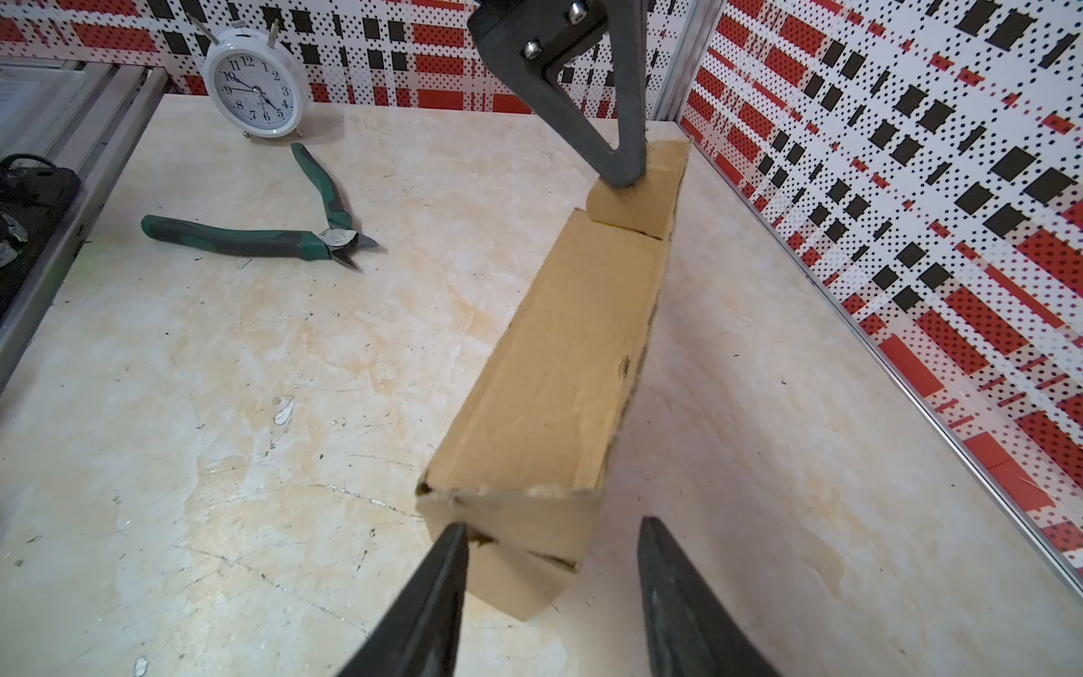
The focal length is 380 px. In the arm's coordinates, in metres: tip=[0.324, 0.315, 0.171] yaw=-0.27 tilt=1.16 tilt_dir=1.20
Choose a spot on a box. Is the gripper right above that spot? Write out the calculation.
Box: pixel (513, 478)
Spot straight below the gripper: (485, 611)
Gap right in the picture ≈ -0.006 m (measured parallel to the ground, though from here the point appears right of the landing spot)
Gap up in the picture ≈ 0.020 m
Picture right, in the arm's axes = (cos(yaw), sin(yaw)) = (cos(-0.27), sin(-0.27)) = (0.964, -0.267)
Picture up, in the arm's axes = (-sin(yaw), cos(yaw)) = (0.267, 0.964)
Move = gap right × picture right + gap up × picture up = -0.006 × (0.964, -0.267) + 0.020 × (0.267, 0.964) = (0.000, 0.021) m
Target = tip + move = (0.324, 0.315) + (0.000, 0.021) = (0.324, 0.336) m
Length of the move = √(0.000² + 0.021²) = 0.021 m
Lined up (within 0.02 m)? 0.021 ≥ 0.02, so no
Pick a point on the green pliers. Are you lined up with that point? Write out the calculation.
Green pliers: pixel (302, 245)
Spot straight below the gripper: (485, 611)
Gap right in the picture ≈ -0.180 m
Gap up in the picture ≈ 0.241 m
Picture right, in the arm's axes = (cos(yaw), sin(yaw)) = (cos(-0.27), sin(-0.27)) = (0.964, -0.267)
Picture up, in the arm's axes = (-sin(yaw), cos(yaw)) = (0.267, 0.964)
Move = gap right × picture right + gap up × picture up = -0.180 × (0.964, -0.267) + 0.241 × (0.267, 0.964) = (-0.109, 0.280) m
Target = tip + move = (0.324, 0.315) + (-0.109, 0.280) = (0.215, 0.595) m
Length of the move = √((-0.109)² + 0.280²) = 0.300 m
Lined up (within 0.02 m)? 0.300 ≥ 0.02, so no
